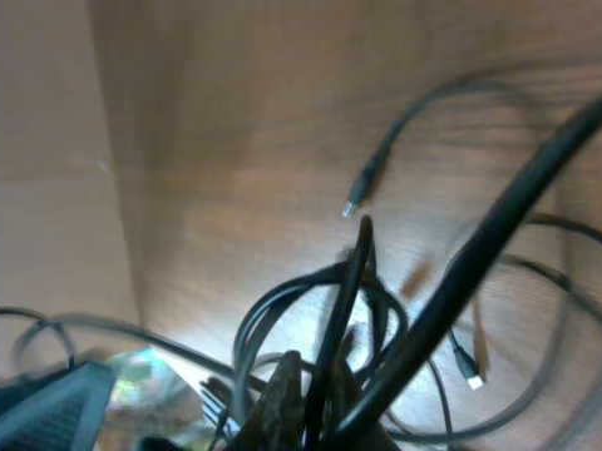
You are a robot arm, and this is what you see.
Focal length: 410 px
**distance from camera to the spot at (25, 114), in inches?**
28.4 inches or so.

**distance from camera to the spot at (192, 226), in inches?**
23.5 inches or so.

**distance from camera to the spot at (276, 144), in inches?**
15.6 inches or so.

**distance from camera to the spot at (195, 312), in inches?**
25.3 inches or so.

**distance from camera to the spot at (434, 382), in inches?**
11.3 inches or so.

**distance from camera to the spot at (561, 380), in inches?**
8.5 inches or so.

